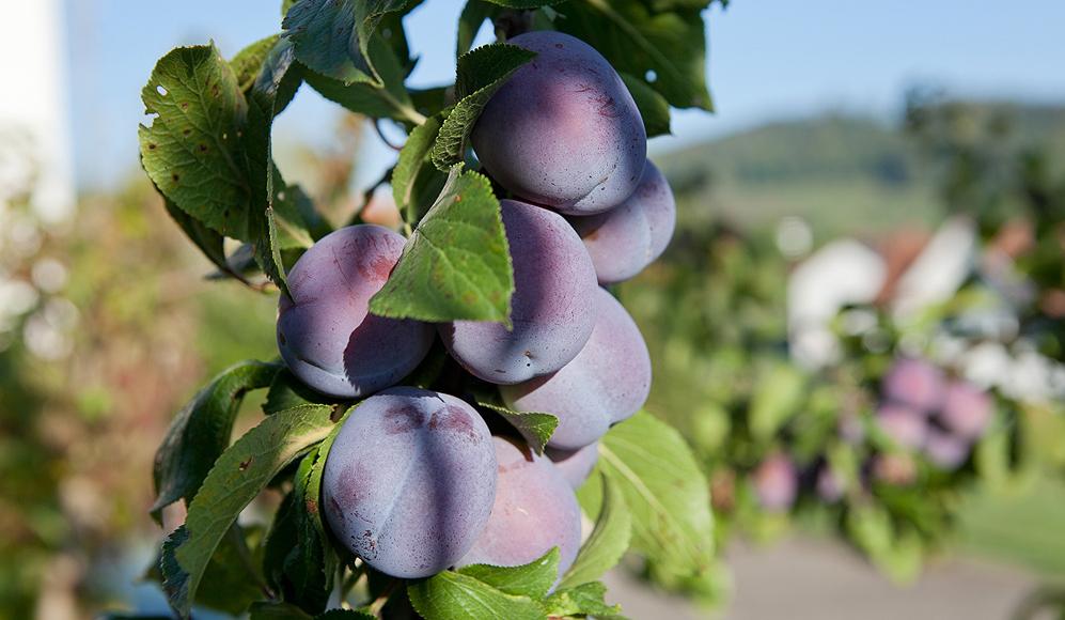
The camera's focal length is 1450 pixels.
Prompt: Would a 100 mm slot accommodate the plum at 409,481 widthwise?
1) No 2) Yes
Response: 2) Yes

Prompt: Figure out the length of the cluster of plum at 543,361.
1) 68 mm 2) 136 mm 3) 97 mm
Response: 2) 136 mm

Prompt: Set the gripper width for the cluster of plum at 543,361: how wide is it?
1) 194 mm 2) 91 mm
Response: 2) 91 mm

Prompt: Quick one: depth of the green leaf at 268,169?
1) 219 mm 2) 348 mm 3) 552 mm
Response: 2) 348 mm

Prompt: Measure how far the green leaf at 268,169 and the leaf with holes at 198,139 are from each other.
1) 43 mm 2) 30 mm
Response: 1) 43 mm

